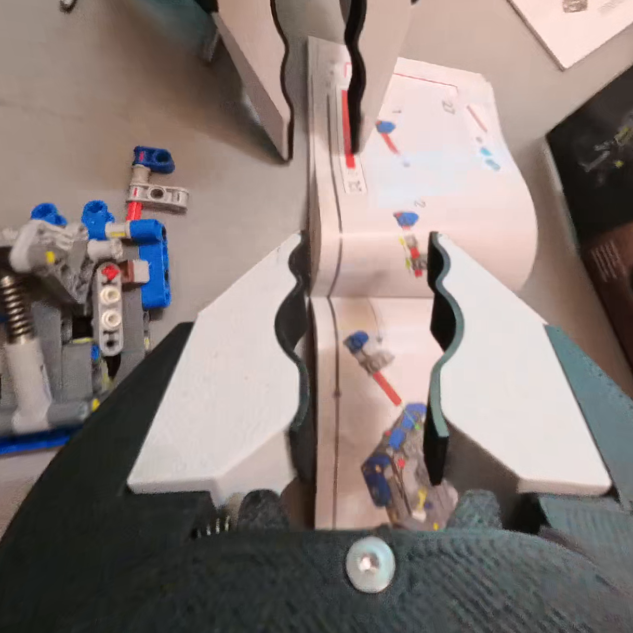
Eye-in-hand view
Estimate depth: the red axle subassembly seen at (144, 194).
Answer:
18 centimetres
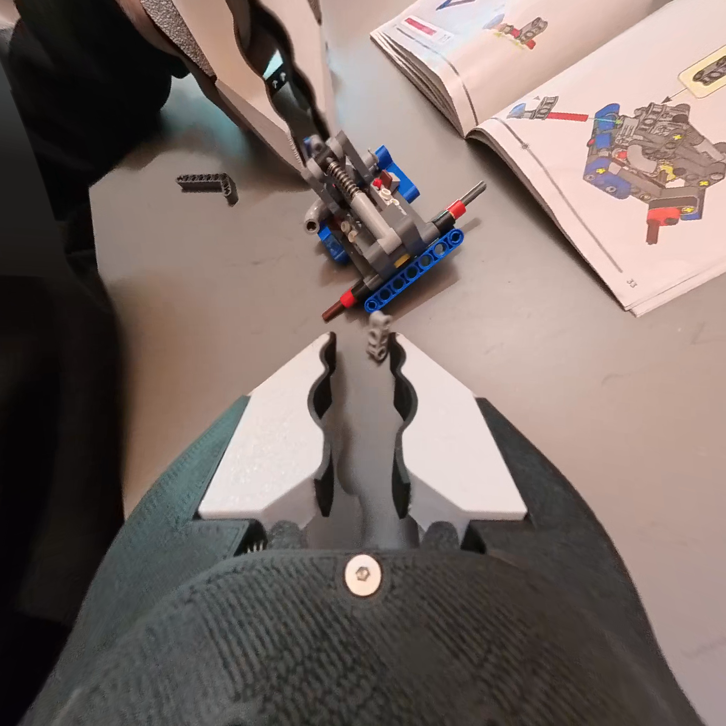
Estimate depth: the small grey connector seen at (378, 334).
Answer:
15 centimetres
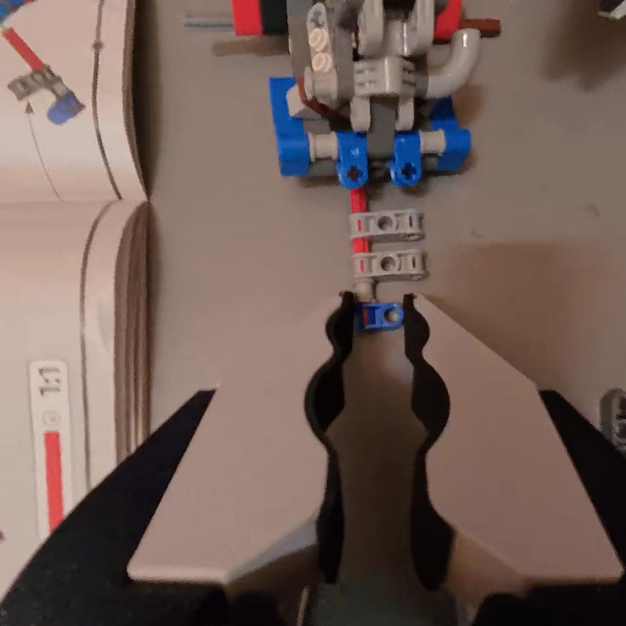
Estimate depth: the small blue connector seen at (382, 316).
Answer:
15 centimetres
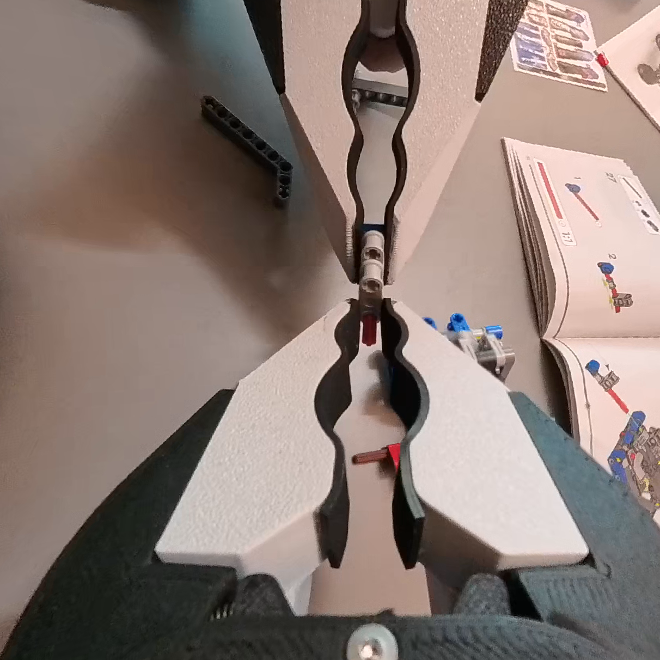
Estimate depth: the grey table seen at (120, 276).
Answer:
20 centimetres
